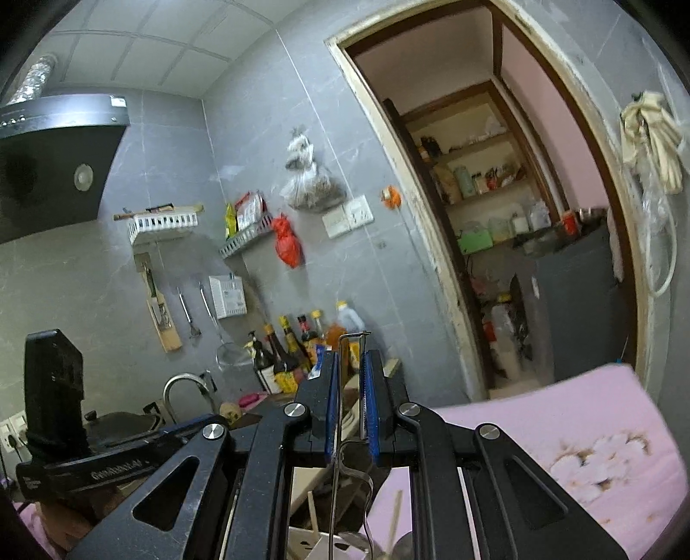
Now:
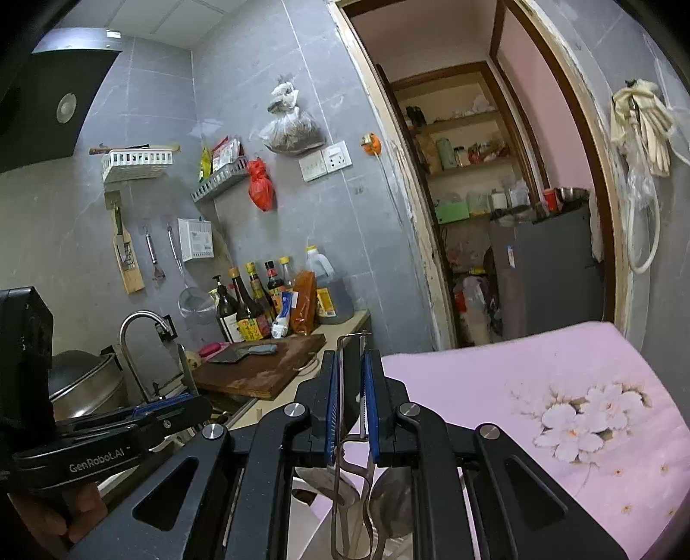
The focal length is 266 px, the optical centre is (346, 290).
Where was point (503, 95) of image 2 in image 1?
[512, 115]
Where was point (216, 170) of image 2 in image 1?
[241, 229]
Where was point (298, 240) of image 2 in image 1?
[327, 294]
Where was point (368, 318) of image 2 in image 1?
[400, 366]
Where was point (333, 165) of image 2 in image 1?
[356, 220]
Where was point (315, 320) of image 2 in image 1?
[349, 371]
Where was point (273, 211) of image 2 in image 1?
[301, 267]
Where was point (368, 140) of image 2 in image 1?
[387, 195]
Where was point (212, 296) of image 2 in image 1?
[248, 349]
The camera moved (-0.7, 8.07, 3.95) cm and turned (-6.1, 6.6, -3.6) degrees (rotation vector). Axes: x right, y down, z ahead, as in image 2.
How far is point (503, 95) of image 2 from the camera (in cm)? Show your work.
In image 1: (512, 115)
Lens distortion: too large to triangulate
Estimated depth ~ 128.6 cm
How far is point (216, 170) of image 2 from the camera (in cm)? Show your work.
In image 1: (241, 229)
Lens distortion: too large to triangulate
Estimated depth ~ 79.7 cm
